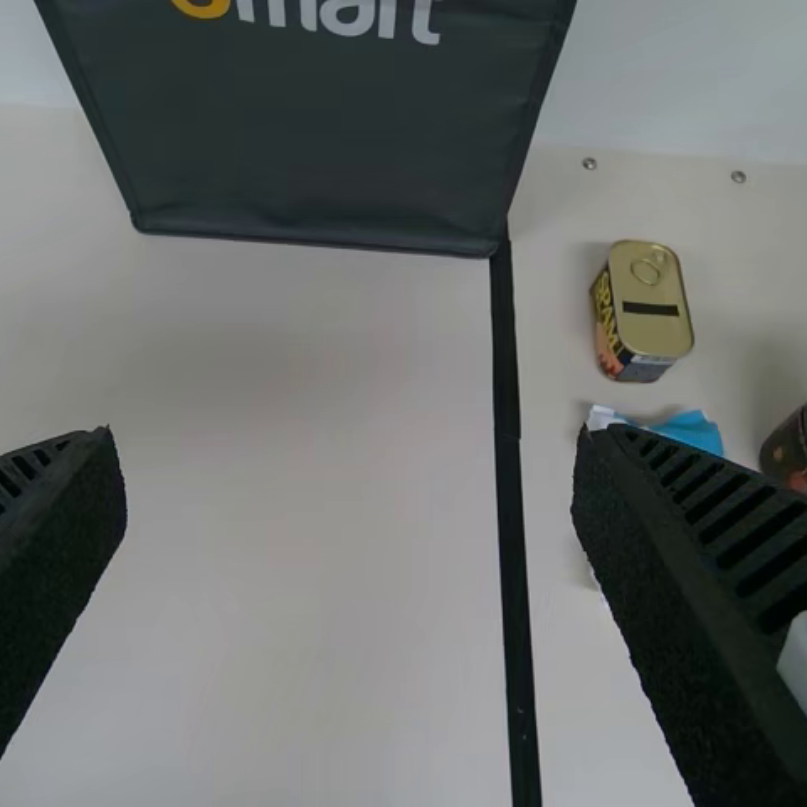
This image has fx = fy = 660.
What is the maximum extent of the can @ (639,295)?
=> 4 inches.
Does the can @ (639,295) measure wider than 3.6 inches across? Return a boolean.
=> False
